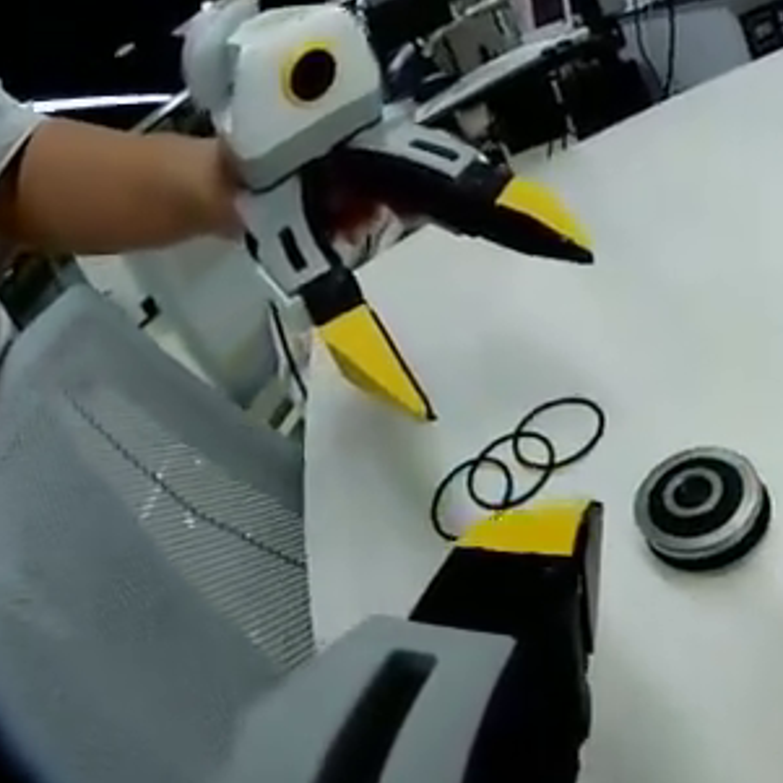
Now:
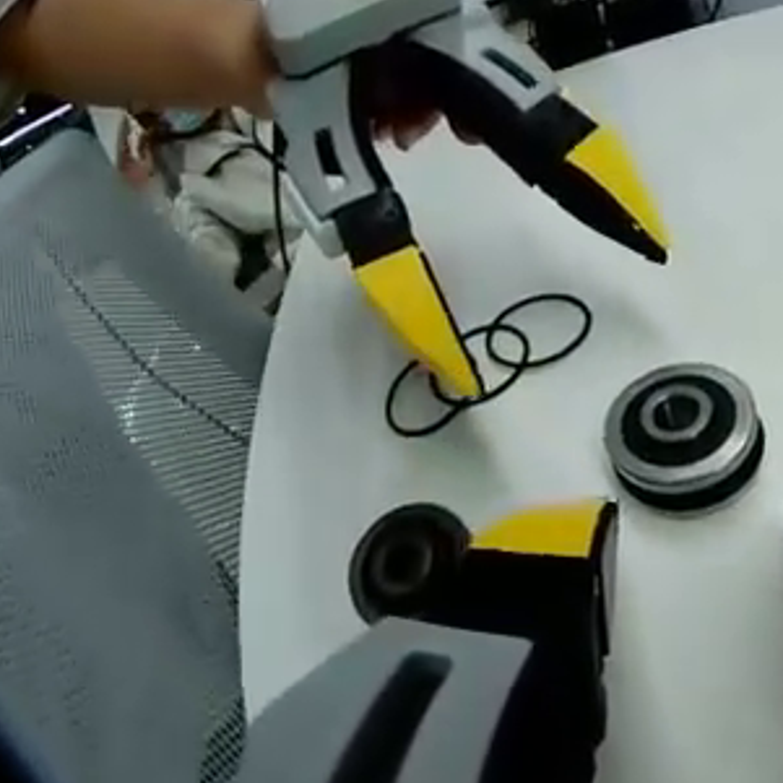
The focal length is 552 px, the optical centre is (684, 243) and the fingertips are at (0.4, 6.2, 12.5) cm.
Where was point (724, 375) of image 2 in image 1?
[730, 454]
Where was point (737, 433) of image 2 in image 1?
[745, 501]
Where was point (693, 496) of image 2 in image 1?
[711, 559]
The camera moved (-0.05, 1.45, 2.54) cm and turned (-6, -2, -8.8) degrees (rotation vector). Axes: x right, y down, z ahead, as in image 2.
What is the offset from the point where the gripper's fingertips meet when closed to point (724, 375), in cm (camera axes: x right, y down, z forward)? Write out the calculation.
In image 1: (730, 454)
Lens distortion: too large to triangulate
Depth by eye: about 14.9 cm
Right of the camera = (x - centre x) * depth / focal length = (724 - 684) * 14.9 / 552 = 1.1 cm
Down from the camera = (y - centre y) * depth / focal length = (375 - 243) * 14.9 / 552 = 3.6 cm
From the fingertips = (right, down, depth) - fingertips = (1.1, 3.6, 14.9) - (0.4, 6.2, 12.5) = (0.7, -2.6, 2.4) cm
Is that point where the fingertips would close? no
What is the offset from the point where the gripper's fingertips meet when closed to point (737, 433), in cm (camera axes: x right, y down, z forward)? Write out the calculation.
In image 1: (745, 501)
Lens distortion: large, but it has little effect on this depth
With the camera's turn undone = (745, 501) rotated by (6, 2, 8.8) degrees = (727, 442)
Shift in x = 727 - 737 = -10 px
Pixels from centre = 727 - 684 = 43 px
Depth = (focal length * move right - pixels from centre * move ahead) / shift = (552 * (-0.05) - 43 * 2.54) / (-10) = (-27.6 - 109.22) / (-10) = -136.82 / (-10) = 13.7 cm
Right of the camera: about 1.4 cm
Down from the camera: about 4.9 cm
From the fingertips = (right, down, depth) - fingertips = (1.4, 4.9, 13.7) - (0.4, 6.2, 12.5) = (1.0, -1.3, 1.2) cm
Is that point where the fingertips would close? maybe
